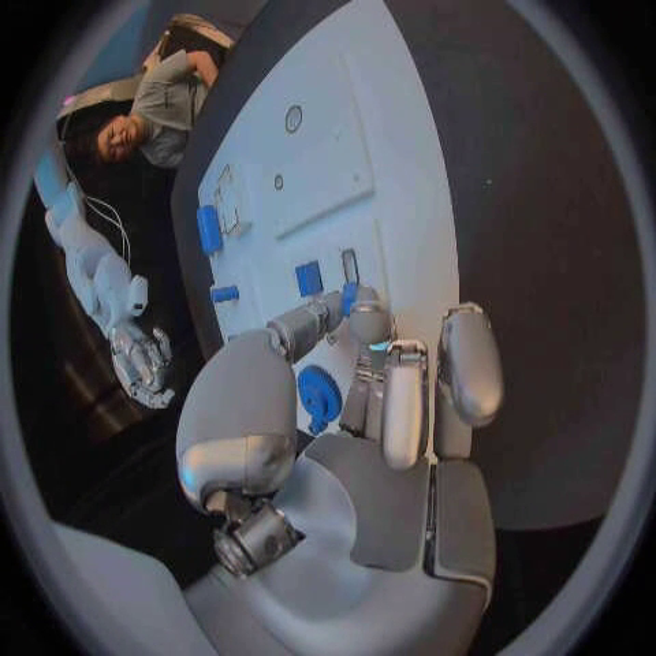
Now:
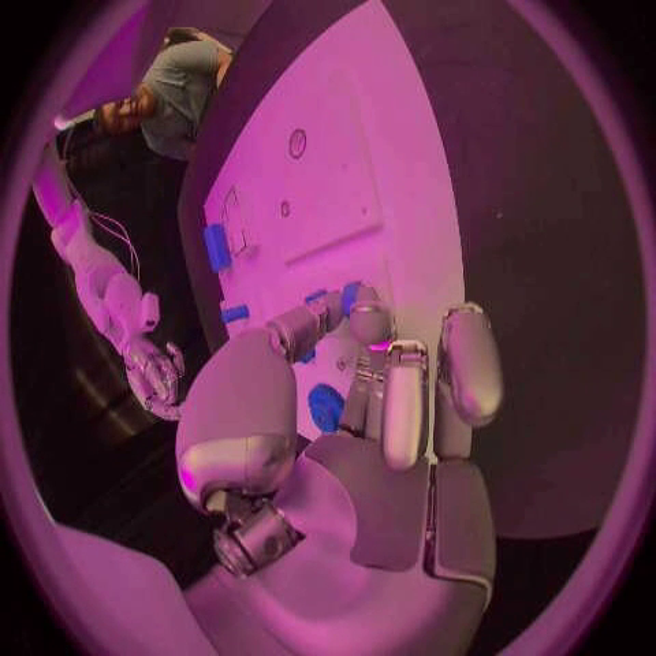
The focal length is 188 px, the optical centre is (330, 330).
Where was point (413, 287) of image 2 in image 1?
[406, 254]
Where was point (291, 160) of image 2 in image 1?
[287, 135]
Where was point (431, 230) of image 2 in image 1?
[424, 196]
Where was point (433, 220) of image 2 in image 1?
[427, 187]
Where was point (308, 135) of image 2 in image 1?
[304, 111]
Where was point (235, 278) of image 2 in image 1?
[226, 257]
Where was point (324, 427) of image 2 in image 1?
[313, 410]
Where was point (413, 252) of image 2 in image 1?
[406, 218]
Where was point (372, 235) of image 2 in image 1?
[365, 203]
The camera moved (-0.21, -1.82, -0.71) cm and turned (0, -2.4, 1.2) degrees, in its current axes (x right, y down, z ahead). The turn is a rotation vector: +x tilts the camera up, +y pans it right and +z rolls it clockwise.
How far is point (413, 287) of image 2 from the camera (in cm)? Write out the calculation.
Same point in image 1: (406, 254)
Lens distortion: too large to triangulate
Estimated depth ~ 12.0 cm
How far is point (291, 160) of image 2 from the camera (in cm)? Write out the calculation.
Same point in image 1: (287, 135)
Lens distortion: too large to triangulate
Estimated depth ~ 14.0 cm
